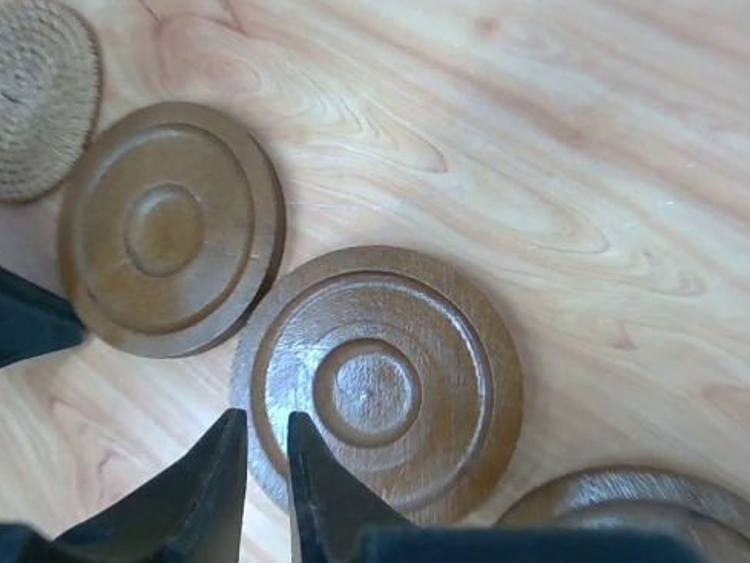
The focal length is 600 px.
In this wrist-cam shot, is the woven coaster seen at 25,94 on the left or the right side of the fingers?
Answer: Left, as far as I can tell.
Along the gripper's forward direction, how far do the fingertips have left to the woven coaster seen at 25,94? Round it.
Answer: About 20 cm.
